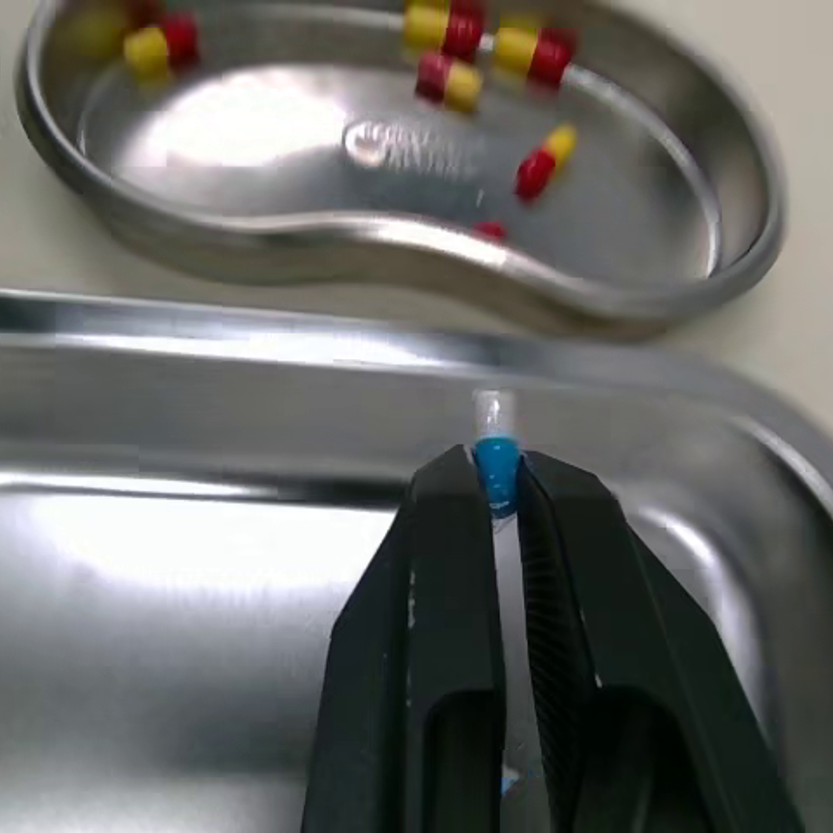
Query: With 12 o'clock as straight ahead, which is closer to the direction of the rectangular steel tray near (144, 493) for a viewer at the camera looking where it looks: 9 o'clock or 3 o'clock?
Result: 9 o'clock
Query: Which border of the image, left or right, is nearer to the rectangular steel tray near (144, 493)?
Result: left
